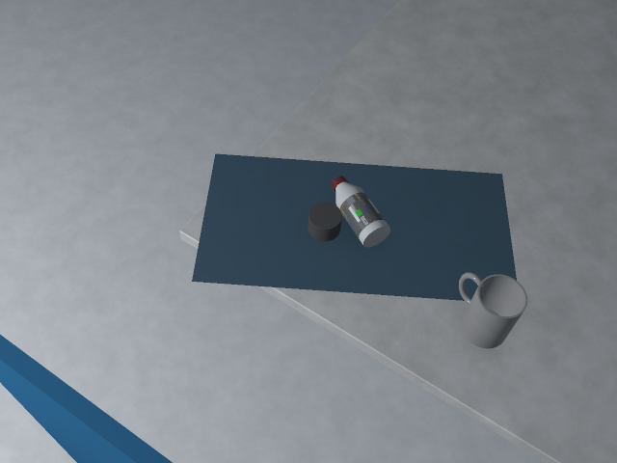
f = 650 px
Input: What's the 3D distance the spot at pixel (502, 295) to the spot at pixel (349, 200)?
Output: 0.306 m
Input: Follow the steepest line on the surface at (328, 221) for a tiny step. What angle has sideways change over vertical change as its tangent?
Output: 90°
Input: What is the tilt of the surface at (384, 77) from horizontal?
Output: 0°
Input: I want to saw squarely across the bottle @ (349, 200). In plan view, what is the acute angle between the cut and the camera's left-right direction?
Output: 31°
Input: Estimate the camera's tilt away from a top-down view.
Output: 34°
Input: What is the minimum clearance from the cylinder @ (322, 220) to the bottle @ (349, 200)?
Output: 0.006 m
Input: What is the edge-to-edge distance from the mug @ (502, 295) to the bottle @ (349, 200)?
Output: 0.153 m
